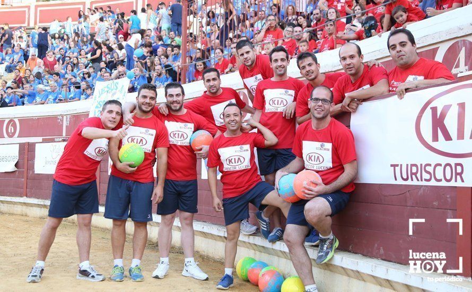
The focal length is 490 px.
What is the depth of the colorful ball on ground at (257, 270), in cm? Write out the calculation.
Edges: (262, 261), (251, 283)
True size ≈ 29.4 cm
Size in the image = √((262 - 251)² + (283 - 261)²) = 25 px
Depth = focal length · true size / size in the image = 490 · 29.4 / 25 = 576.2 cm
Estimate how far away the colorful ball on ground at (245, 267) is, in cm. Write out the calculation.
Edges: (249, 256), (240, 278)
True size ≈ 29.0 cm
Size in the image = √((249 - 240)² + (278 - 256)²) = 24 px
Depth = focal length · true size / size in the image = 490 · 29.0 / 24 = 592.1 cm
